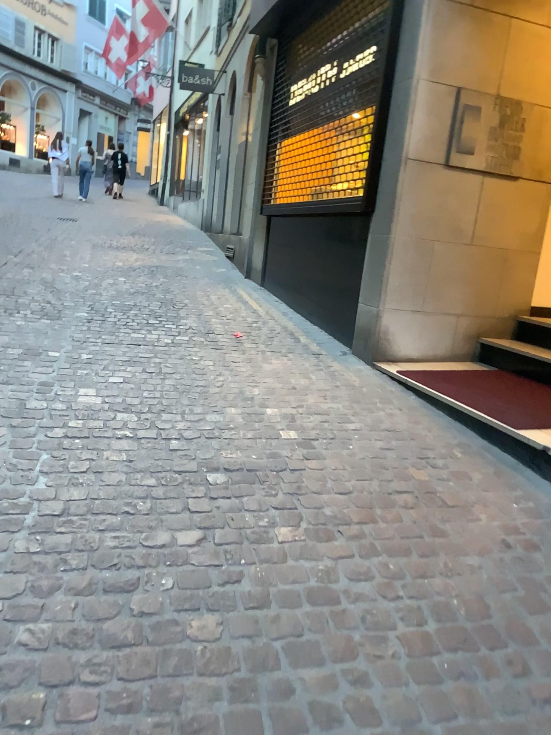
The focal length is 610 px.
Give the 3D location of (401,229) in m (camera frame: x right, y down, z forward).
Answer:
(0.89, -0.90, 4.23)

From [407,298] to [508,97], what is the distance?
4.98 ft

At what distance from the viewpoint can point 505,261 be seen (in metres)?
4.48

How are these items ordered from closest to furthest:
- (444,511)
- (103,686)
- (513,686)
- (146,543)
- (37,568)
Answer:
(103,686) → (513,686) → (37,568) → (146,543) → (444,511)

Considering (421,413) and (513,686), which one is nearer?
(513,686)

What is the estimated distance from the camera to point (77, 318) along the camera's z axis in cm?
457

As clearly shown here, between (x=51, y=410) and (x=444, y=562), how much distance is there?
1877mm

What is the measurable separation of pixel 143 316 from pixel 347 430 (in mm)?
2425

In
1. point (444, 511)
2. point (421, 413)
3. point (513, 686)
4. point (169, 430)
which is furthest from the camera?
point (421, 413)

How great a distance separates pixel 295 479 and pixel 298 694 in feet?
3.60

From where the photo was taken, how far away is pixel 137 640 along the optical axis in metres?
1.55

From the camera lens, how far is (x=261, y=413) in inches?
125

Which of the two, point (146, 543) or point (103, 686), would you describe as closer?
point (103, 686)

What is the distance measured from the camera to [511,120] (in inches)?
166

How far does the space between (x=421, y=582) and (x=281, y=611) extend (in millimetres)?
490

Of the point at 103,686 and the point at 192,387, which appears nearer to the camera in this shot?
the point at 103,686

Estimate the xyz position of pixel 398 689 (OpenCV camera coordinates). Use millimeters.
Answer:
(305, 807, 1489)

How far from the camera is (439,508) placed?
2.38 meters

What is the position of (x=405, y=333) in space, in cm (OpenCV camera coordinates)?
(94, -19, 438)

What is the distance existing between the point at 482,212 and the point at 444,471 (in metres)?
2.36

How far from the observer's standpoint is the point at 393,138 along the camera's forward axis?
423 cm

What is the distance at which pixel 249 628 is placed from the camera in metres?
1.63

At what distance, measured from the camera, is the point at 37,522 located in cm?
200
